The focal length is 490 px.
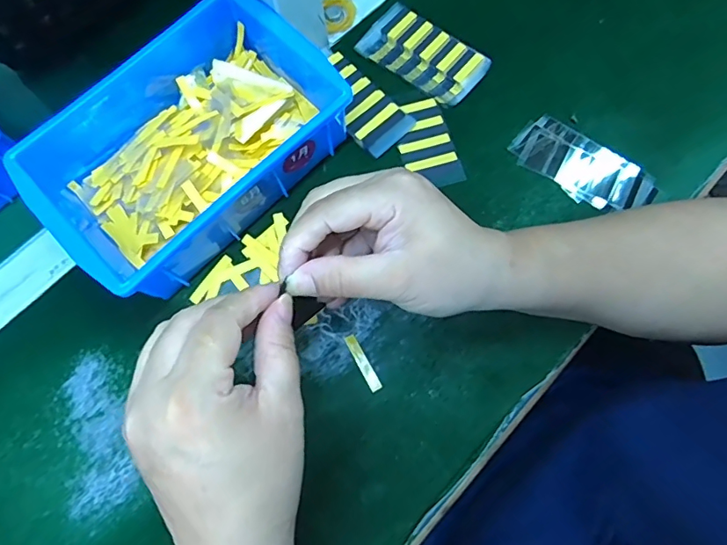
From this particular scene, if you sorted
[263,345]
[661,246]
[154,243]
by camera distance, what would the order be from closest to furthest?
[263,345]
[661,246]
[154,243]

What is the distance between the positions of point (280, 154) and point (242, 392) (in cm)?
16.9

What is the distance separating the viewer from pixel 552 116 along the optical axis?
380 mm

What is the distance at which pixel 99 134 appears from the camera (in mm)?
370

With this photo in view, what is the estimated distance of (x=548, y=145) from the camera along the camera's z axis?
36.8cm

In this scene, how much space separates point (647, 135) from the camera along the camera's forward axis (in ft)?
1.20

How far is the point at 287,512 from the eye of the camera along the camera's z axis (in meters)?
0.21

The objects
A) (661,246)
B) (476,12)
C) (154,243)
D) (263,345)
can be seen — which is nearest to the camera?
(263,345)

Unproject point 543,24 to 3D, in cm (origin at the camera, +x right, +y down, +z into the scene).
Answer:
(15.4, -21.2, 40.5)

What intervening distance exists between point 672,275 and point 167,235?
316 millimetres

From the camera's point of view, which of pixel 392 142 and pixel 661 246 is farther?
pixel 392 142

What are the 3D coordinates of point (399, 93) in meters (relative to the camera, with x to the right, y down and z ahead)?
(0.029, -0.143, 0.385)

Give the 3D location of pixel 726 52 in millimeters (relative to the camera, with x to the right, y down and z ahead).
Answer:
(299, -182, 391)

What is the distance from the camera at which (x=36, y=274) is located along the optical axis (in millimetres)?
368

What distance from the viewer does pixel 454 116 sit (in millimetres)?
381

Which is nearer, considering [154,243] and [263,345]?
[263,345]

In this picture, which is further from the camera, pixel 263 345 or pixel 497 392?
pixel 497 392

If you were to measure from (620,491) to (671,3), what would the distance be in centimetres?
39.0

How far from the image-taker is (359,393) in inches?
13.02

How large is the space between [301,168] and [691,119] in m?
0.30

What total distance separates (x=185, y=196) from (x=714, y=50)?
435 millimetres

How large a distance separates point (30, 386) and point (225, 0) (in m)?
0.30

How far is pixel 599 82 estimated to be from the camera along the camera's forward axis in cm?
38.6
